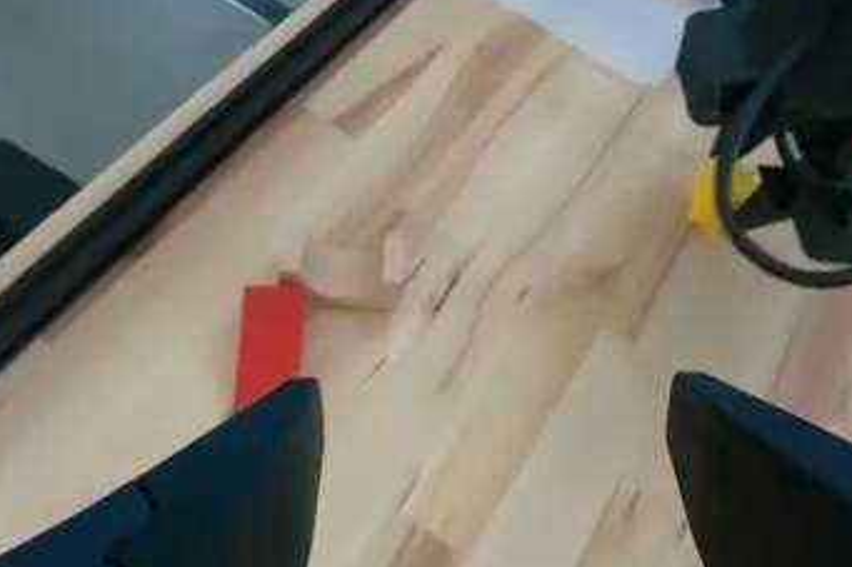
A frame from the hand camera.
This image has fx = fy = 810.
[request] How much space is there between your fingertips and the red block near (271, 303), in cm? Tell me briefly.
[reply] approx 29.4 centimetres
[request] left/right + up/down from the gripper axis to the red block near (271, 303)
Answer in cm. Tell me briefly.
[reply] Go 8.3 centimetres left and 9.2 centimetres down.
